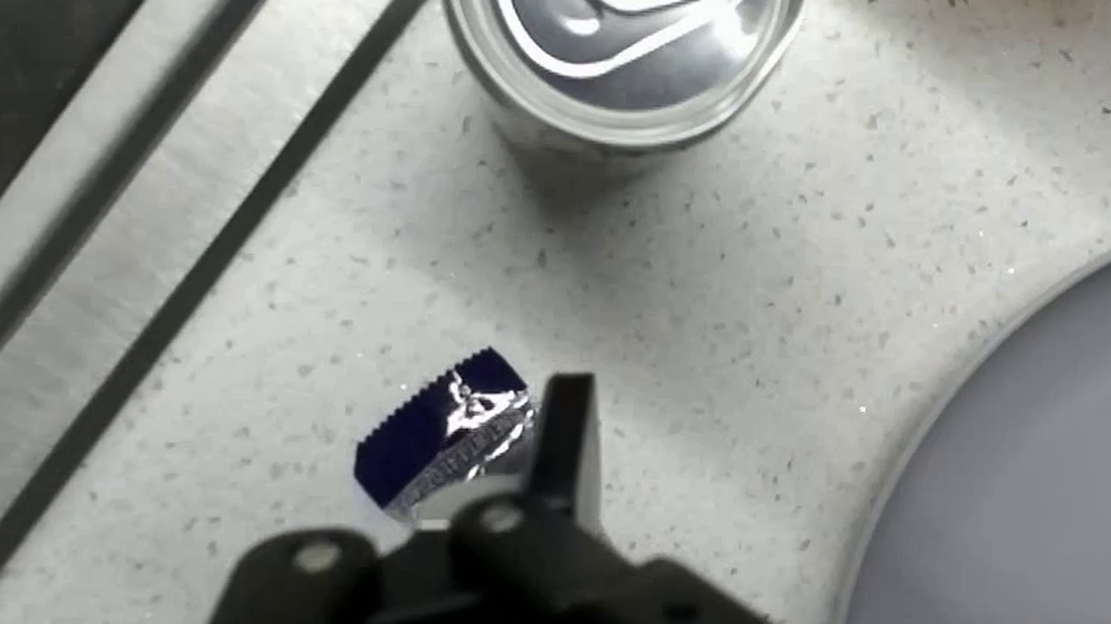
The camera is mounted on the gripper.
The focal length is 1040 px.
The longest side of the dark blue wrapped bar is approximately 45 mm.
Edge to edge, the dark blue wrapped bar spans 24 mm.
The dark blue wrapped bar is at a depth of 248 mm.
